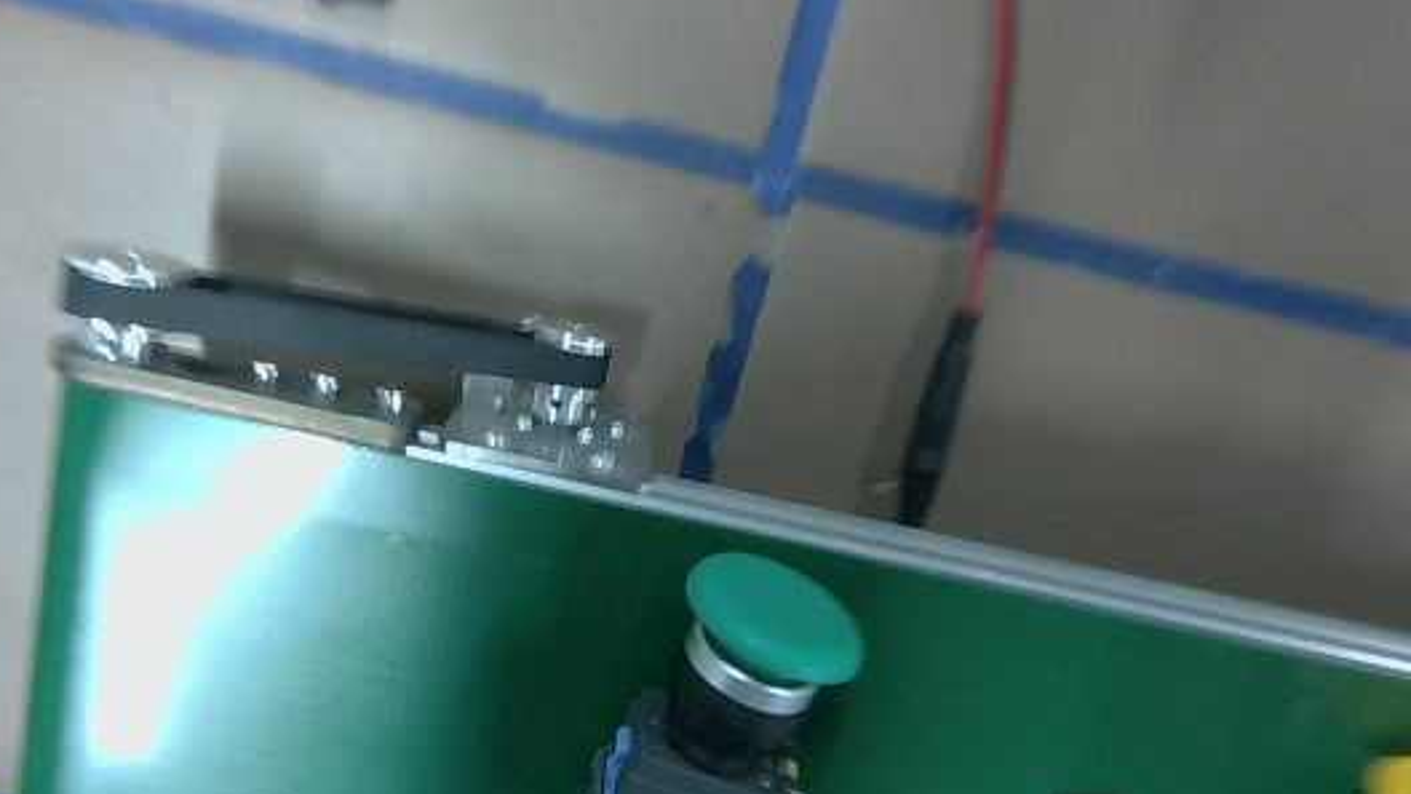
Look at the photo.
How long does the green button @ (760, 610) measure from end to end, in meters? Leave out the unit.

0.038

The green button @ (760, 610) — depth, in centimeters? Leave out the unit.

25.5

